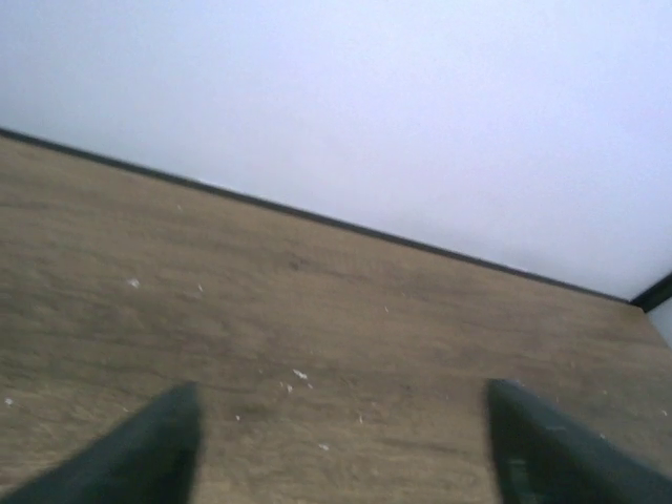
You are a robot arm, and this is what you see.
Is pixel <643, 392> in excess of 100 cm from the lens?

no

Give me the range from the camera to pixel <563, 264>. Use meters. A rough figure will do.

Somewhere near 0.76 m.

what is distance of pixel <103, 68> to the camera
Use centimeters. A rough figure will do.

The depth is 44 cm.

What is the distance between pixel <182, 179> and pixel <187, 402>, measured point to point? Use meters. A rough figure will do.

About 0.50 m apart.

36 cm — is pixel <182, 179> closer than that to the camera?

no

